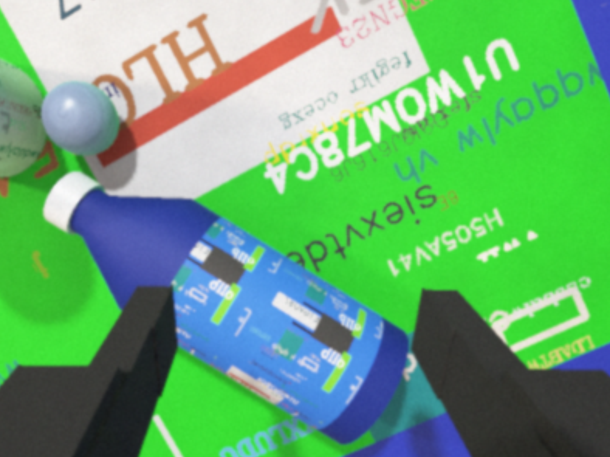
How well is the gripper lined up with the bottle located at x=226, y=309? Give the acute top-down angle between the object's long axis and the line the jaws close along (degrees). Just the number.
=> 31
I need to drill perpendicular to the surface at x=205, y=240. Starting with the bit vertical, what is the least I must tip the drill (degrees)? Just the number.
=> 46
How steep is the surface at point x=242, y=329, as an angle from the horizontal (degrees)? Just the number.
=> 1
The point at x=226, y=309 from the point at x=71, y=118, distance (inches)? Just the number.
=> 5
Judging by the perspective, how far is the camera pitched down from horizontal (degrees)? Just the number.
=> 86
